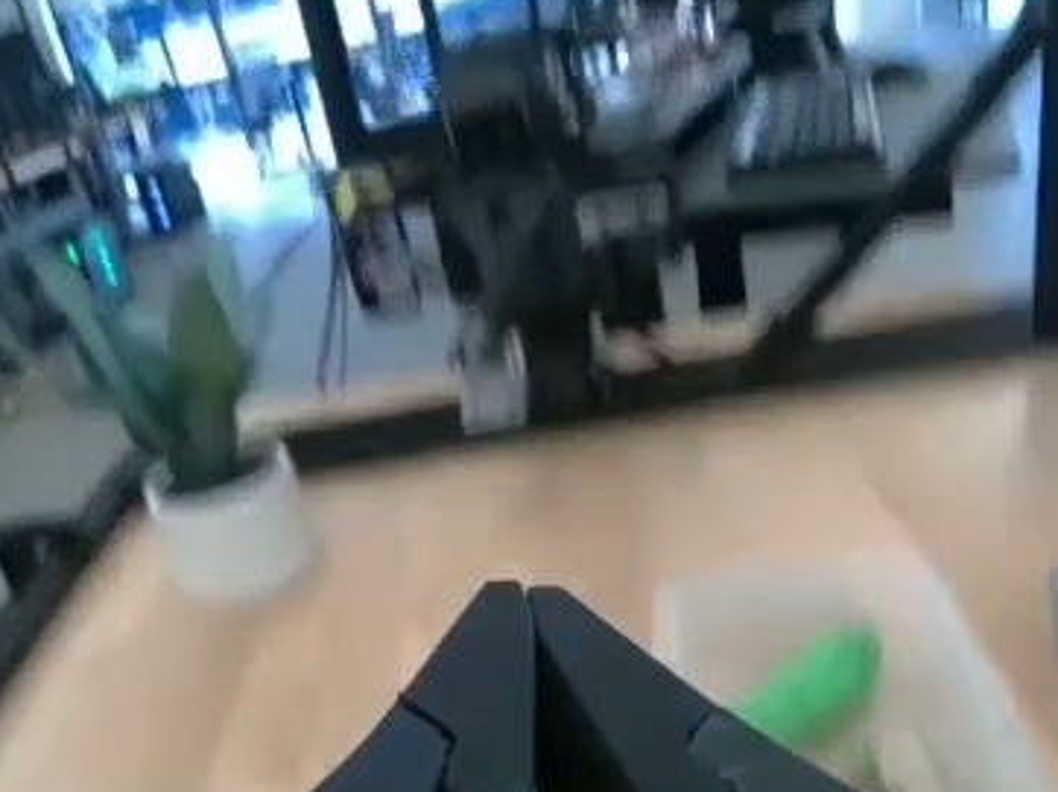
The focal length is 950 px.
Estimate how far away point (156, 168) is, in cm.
464.1
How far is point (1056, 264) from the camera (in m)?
0.644
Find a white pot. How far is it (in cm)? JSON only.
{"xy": [229, 530], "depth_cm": 58.0}
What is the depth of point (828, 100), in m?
1.155
